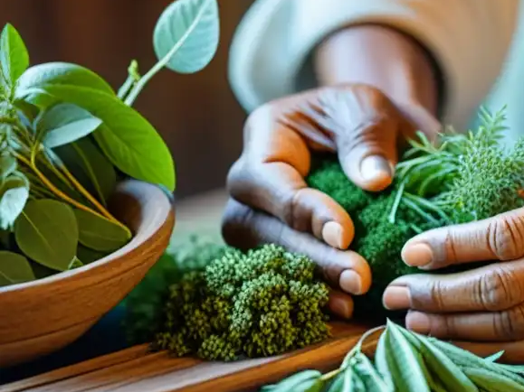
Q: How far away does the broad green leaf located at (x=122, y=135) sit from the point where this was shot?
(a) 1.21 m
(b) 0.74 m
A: b
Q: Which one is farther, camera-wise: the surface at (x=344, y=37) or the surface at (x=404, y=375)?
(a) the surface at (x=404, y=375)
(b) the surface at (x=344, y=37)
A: b
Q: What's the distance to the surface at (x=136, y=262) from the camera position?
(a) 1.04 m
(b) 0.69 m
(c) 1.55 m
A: b
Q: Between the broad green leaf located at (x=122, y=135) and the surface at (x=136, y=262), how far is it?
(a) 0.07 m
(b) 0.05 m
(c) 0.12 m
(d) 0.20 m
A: a
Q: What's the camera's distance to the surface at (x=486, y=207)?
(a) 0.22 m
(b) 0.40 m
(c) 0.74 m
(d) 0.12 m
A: c
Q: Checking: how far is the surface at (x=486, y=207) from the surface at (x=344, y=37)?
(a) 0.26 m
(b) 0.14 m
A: a
